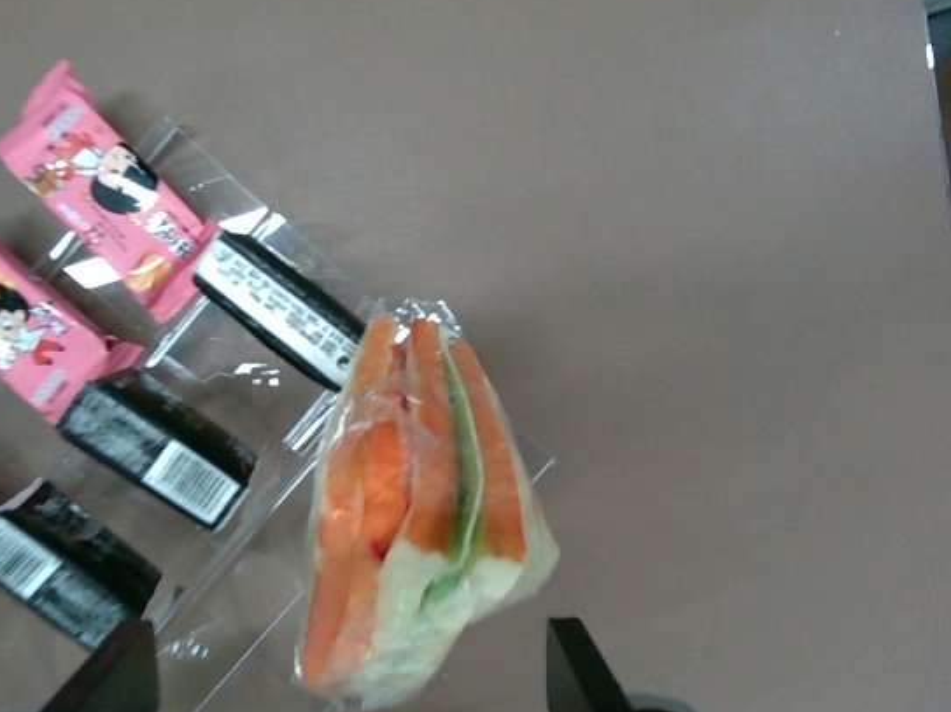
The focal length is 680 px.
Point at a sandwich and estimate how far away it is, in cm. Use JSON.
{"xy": [422, 501], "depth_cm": 16.6}
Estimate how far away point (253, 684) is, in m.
0.429
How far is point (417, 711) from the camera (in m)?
0.441
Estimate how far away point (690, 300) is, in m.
0.422
